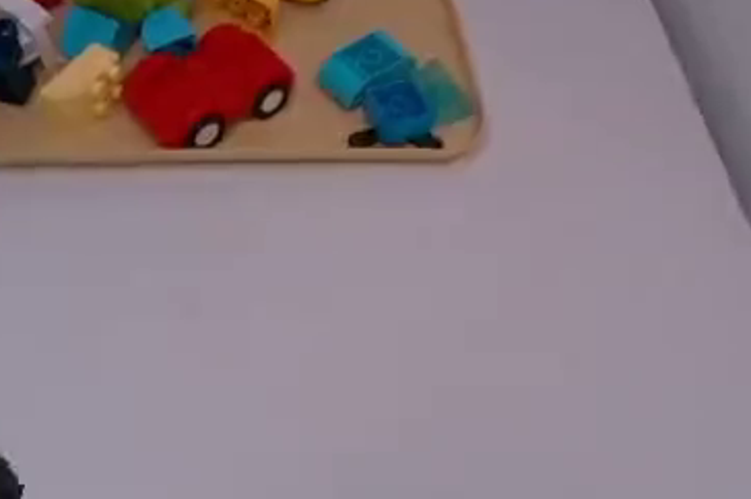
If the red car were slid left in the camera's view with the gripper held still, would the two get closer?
No
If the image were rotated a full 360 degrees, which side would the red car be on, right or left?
Left
